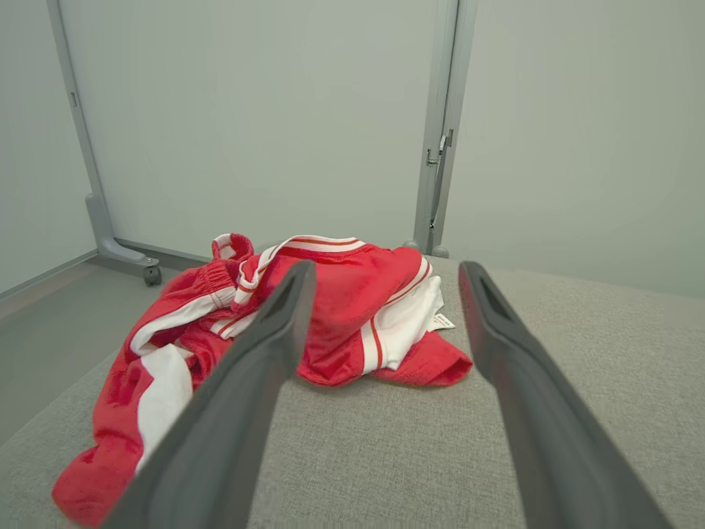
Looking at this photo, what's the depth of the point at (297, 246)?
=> around 314 millimeters
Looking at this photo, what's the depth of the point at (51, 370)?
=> around 748 millimeters
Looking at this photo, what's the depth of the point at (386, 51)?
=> around 615 millimeters
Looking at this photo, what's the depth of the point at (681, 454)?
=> around 215 millimeters
